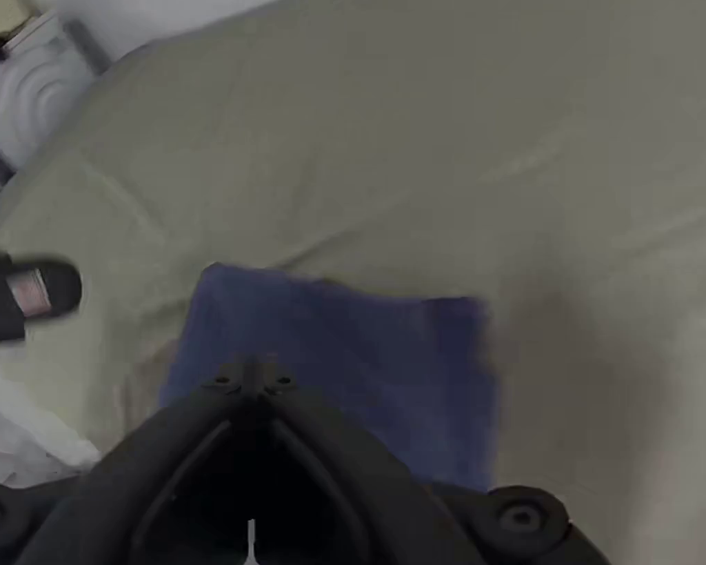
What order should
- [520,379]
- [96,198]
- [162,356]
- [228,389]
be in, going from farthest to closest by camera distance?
1. [96,198]
2. [162,356]
3. [520,379]
4. [228,389]

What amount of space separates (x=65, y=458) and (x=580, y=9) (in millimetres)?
881

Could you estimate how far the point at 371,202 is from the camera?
0.350 metres

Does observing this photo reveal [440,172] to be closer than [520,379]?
No

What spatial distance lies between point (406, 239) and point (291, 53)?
0.463 meters

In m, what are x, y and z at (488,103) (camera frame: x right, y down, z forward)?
(0.149, -0.175, 0.369)

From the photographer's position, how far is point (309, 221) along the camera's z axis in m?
0.361

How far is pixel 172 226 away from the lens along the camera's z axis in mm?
420

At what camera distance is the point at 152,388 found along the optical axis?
1.001 feet

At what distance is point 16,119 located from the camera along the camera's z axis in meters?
0.873

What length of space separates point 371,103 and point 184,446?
0.440m

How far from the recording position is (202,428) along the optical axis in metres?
0.071

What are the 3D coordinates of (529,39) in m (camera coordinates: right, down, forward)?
(0.240, -0.279, 0.402)

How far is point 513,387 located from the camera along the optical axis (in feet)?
0.780

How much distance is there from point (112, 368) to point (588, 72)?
1.897 ft

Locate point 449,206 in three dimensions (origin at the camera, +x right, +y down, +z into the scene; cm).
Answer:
(8.2, -6.0, 32.2)

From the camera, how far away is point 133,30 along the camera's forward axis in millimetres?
1095

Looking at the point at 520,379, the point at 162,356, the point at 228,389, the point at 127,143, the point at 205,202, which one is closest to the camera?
the point at 228,389

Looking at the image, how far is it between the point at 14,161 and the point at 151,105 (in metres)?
0.723

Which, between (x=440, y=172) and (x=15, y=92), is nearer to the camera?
(x=440, y=172)

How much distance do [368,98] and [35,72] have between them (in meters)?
1.298

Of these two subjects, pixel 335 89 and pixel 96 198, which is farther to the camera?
pixel 96 198

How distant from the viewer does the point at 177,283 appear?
0.369 meters
